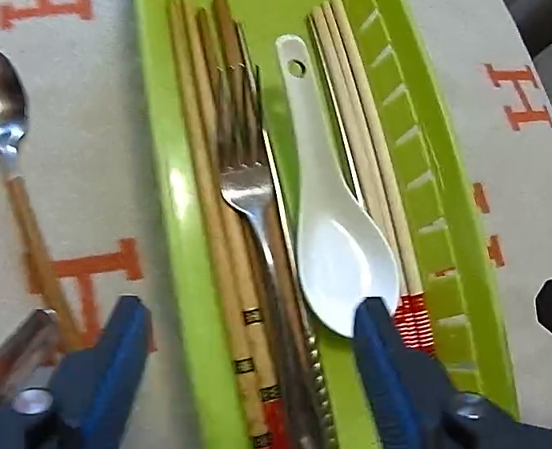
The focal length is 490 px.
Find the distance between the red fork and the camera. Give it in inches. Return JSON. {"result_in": null}
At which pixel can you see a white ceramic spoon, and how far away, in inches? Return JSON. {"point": [332, 236], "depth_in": 7.9}
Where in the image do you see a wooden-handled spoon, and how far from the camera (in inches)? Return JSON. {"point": [0, 132], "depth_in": 6.8}
